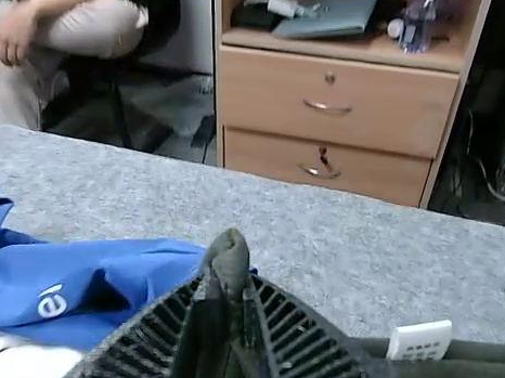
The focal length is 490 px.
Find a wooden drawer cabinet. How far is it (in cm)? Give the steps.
Location: (342, 98)
Endpoints: (220, 84), (445, 116)
Size in pixels = sqrt((445 - 220)^2 + (116 - 84)^2) = 227 px
Physical size ≈ 48.2 cm
Distance = focal length * physical size / size in pixels = 490 * 48.2 / 227 = 104.0 cm
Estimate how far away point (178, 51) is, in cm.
169.9
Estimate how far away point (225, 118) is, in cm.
116.2
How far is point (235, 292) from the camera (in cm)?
12.5
